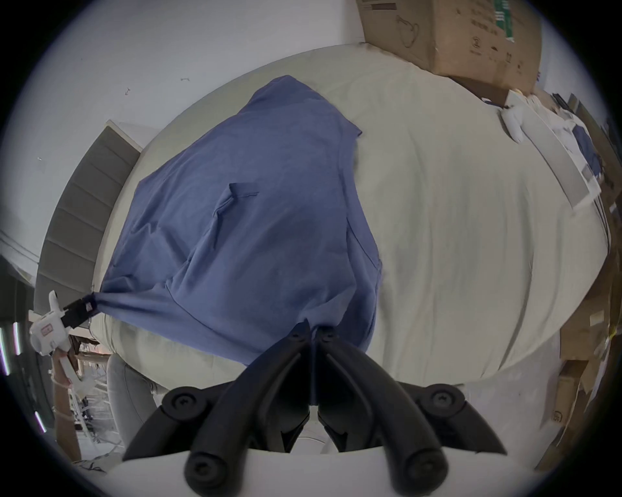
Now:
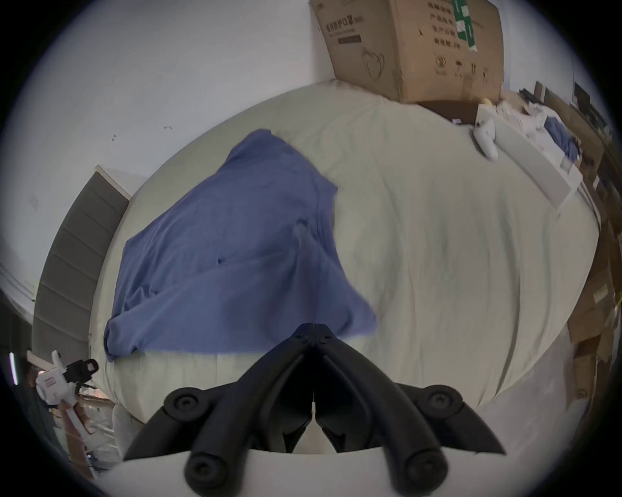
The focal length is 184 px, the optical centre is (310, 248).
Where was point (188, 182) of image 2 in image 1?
[205, 125]
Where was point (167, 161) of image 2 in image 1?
[183, 110]
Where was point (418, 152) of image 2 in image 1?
[446, 117]
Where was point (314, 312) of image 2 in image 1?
[329, 244]
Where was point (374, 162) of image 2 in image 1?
[402, 116]
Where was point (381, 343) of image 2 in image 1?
[395, 285]
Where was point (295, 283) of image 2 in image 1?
[312, 215]
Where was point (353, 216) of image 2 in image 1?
[377, 159]
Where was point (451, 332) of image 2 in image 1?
[464, 288]
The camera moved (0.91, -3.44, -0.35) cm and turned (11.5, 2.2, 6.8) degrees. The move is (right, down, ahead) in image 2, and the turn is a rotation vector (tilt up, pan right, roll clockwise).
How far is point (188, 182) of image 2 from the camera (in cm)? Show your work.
Match in image 1: (205, 125)
Lens distortion: too large to triangulate
Depth: about 43.9 cm
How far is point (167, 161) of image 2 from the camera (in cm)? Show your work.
Match in image 1: (183, 110)
Lens distortion: too large to triangulate
Depth: about 76.8 cm
